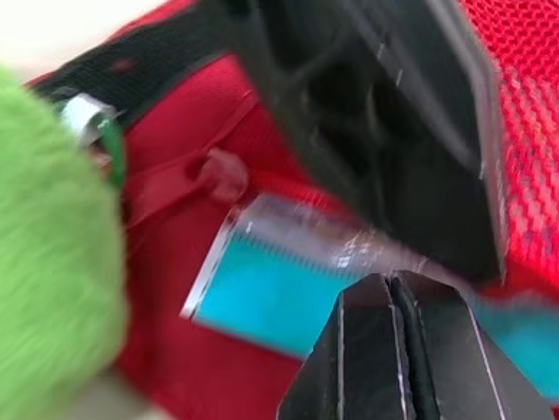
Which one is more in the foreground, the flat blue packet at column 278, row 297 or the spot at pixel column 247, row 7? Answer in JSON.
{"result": "spot at pixel column 247, row 7"}

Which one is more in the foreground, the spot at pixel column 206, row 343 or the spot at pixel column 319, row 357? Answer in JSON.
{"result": "spot at pixel column 319, row 357"}

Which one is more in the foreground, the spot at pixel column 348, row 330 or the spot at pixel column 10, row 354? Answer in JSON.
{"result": "spot at pixel column 348, row 330"}

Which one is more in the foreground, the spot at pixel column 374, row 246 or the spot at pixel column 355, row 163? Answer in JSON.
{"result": "spot at pixel column 355, row 163"}

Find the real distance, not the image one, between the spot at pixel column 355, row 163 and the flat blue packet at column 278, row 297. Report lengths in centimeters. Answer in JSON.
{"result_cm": 3.9}

